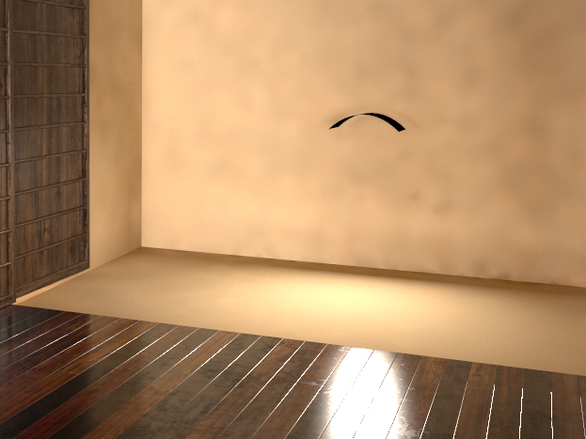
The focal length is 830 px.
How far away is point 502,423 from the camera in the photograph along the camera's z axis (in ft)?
11.2

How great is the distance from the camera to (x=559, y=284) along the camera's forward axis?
5.74 meters

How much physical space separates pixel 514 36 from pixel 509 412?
2905 mm

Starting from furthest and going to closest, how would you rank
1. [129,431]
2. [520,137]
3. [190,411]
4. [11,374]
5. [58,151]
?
[520,137]
[58,151]
[11,374]
[190,411]
[129,431]

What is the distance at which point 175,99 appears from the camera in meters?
6.30

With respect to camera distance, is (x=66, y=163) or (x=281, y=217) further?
(x=281, y=217)

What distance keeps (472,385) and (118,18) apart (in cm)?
368

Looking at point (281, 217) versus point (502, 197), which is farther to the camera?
point (281, 217)

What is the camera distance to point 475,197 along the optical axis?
19.0 ft

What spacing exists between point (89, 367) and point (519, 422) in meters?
1.88

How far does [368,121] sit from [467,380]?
2.50 metres

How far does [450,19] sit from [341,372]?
2825mm

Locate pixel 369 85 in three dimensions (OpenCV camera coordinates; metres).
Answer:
(0.54, -0.95, 5.87)

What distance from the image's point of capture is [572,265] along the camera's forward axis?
5.69 meters

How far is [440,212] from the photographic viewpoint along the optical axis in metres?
5.88

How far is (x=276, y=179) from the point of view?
20.3 feet

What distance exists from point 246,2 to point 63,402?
3540mm

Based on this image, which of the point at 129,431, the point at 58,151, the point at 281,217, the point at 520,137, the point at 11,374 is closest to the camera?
the point at 129,431

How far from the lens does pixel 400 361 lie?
408cm

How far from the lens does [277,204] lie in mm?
6205

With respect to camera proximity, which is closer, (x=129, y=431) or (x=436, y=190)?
(x=129, y=431)

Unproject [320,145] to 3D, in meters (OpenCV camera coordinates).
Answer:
(0.20, -0.54, 6.04)

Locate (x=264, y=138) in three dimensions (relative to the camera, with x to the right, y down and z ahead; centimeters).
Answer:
(-21, -60, 615)
